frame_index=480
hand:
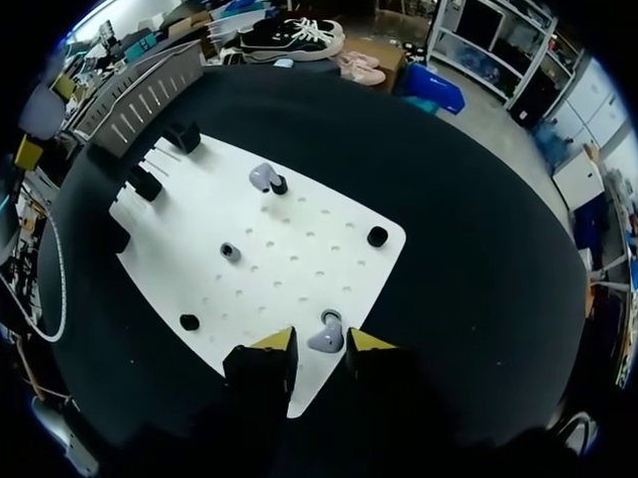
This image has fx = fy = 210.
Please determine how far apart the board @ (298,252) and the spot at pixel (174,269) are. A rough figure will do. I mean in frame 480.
10 centimeters
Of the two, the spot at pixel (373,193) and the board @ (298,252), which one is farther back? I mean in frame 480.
the spot at pixel (373,193)
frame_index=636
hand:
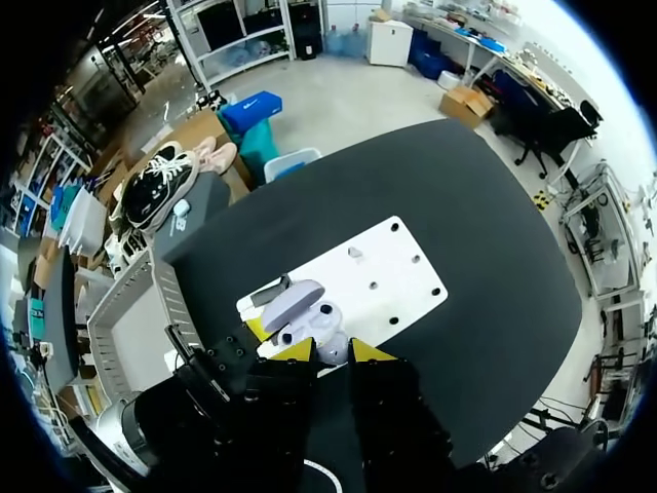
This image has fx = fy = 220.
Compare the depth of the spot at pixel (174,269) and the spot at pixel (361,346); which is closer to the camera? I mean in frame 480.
the spot at pixel (361,346)
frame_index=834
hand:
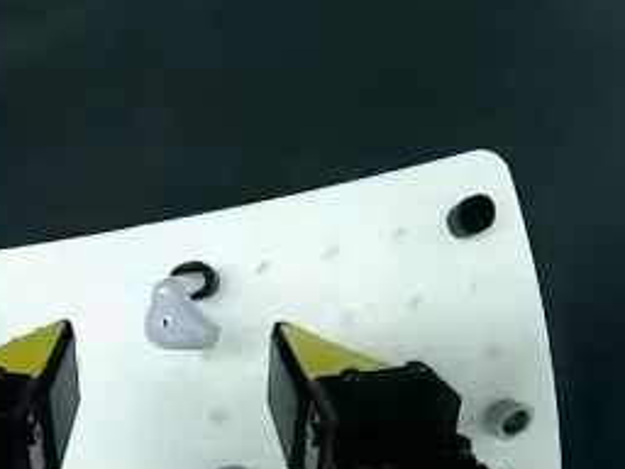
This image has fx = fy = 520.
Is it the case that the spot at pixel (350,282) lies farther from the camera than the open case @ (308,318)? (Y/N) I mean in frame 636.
Y
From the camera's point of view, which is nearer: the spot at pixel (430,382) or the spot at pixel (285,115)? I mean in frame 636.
the spot at pixel (430,382)
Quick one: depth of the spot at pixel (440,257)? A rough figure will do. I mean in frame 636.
33 centimeters
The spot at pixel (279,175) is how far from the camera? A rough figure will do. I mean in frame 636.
110 centimeters
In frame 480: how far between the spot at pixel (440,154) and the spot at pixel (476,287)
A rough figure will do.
13 centimeters
